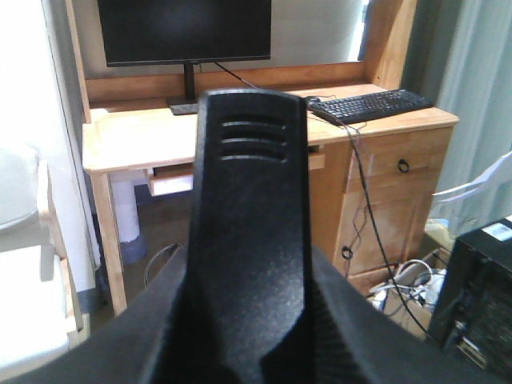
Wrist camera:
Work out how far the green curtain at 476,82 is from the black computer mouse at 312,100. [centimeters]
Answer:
80.9cm
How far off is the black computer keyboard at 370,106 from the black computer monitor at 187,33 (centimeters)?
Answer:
63.2cm
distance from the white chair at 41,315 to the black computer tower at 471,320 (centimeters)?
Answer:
102.3cm
